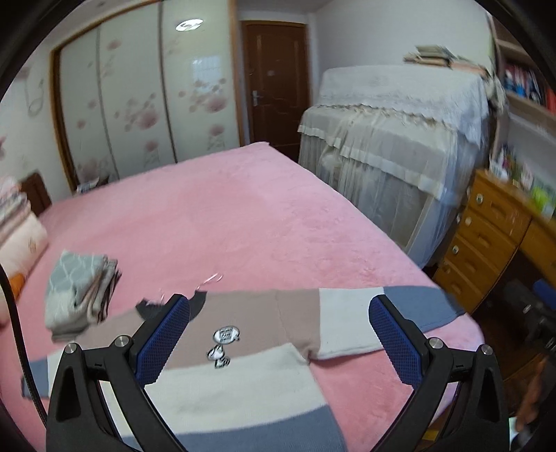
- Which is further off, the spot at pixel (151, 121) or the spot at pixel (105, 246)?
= spot at pixel (151, 121)
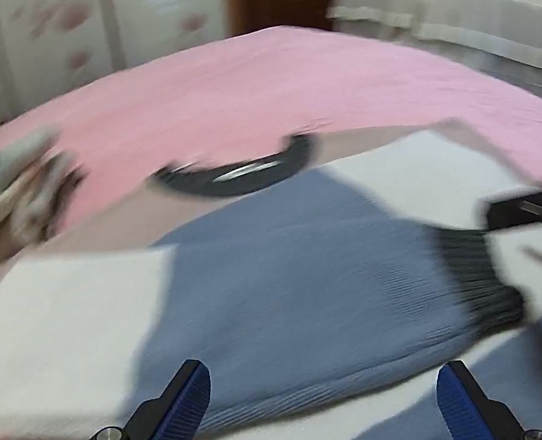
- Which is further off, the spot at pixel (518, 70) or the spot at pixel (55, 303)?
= spot at pixel (518, 70)
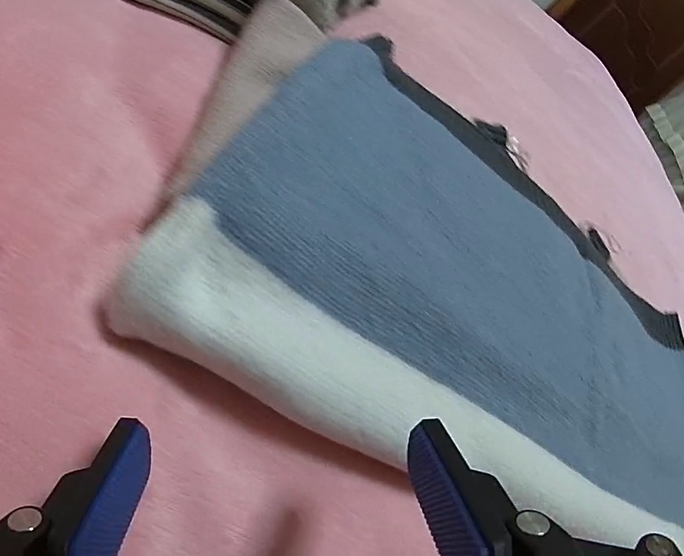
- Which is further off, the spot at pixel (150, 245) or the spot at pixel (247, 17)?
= spot at pixel (247, 17)
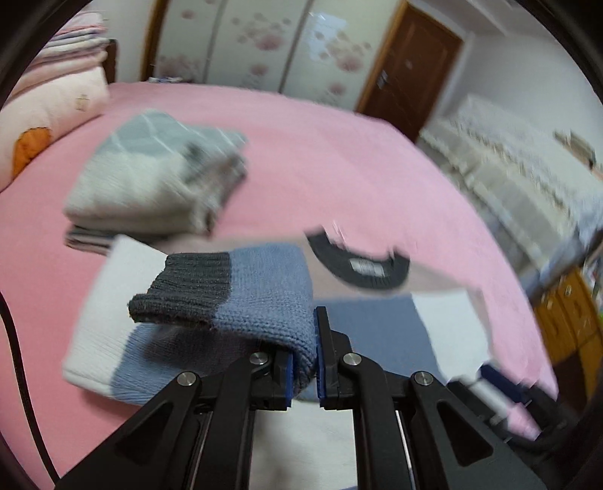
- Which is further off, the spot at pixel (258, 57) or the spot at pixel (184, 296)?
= spot at pixel (258, 57)
